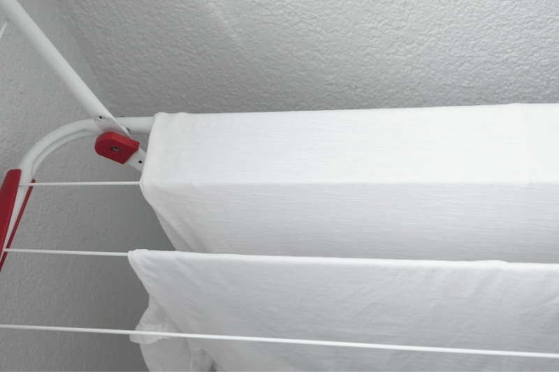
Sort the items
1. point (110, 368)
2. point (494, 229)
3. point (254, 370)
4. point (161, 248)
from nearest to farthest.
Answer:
point (494, 229)
point (254, 370)
point (110, 368)
point (161, 248)

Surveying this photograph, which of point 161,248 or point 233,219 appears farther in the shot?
point 161,248

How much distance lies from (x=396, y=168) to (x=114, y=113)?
25.7 inches

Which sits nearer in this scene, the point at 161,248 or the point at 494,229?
the point at 494,229

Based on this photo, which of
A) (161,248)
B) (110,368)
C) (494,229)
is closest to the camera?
(494,229)

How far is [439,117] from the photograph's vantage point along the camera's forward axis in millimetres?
675

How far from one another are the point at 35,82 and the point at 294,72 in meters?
0.43

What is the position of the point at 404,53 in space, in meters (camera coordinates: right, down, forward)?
(0.20, -0.21, 0.89)

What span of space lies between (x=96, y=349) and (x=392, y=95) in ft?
2.37

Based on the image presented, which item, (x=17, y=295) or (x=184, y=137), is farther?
(x=17, y=295)

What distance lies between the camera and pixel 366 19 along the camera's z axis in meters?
0.85

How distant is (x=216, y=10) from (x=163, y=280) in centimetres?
44

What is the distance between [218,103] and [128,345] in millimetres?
546

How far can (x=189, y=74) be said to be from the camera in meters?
0.99

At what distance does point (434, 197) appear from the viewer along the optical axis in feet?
2.14

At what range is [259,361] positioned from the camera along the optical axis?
800mm

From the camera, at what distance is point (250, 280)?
0.66 m

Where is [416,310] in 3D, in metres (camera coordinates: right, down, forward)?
(0.16, 0.15, 0.66)

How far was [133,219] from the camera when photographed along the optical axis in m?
1.22

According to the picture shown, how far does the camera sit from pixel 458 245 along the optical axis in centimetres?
69

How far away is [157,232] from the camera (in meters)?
1.31

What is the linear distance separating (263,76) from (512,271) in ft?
1.79

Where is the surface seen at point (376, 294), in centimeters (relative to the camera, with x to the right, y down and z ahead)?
(11, 13, 65)
